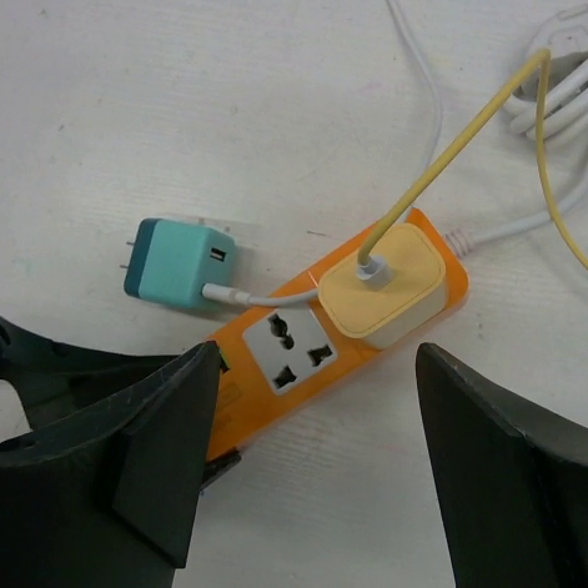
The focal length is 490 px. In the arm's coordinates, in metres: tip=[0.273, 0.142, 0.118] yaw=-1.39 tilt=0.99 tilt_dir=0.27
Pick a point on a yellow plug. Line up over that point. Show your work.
Yellow plug: pixel (373, 316)
Where the gripper would land: (335, 354)
Error right in the image ≈ 0.017 m
Error up in the image ≈ 0.013 m
Image right, in the arm's axes = (cos(yaw), sin(yaw)) = (cos(-1.39), sin(-1.39)) = (0.180, -0.984)
Image up, in the arm's axes = (-sin(yaw), cos(yaw)) = (0.984, 0.180)
Move = error right × image right + error up × image up = 0.017 × (0.180, -0.984) + 0.013 × (0.984, 0.180) = (0.016, -0.014) m
Target = tip + move = (0.273, 0.142) + (0.016, -0.014) = (0.289, 0.128) m
Distance to move = √(0.016² + (-0.014)²) = 0.021 m
Lined up before moving (within 0.02 m)? 0.021 ≥ 0.02, so no
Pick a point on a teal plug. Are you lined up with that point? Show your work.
Teal plug: pixel (179, 256)
Where the gripper would land: (335, 354)
Error right in the image ≈ -0.075 m
Error up in the image ≈ 0.044 m
Image right, in the arm's axes = (cos(yaw), sin(yaw)) = (cos(-1.39), sin(-1.39)) = (0.180, -0.984)
Image up, in the arm's axes = (-sin(yaw), cos(yaw)) = (0.984, 0.180)
Move = error right × image right + error up × image up = -0.075 × (0.180, -0.984) + 0.044 × (0.984, 0.180) = (0.030, 0.082) m
Target = tip + move = (0.273, 0.142) + (0.030, 0.082) = (0.303, 0.224) m
Distance to move = √(0.030² + 0.082²) = 0.087 m
Lined up (within 0.02 m)? 0.087 ≥ 0.02, so no
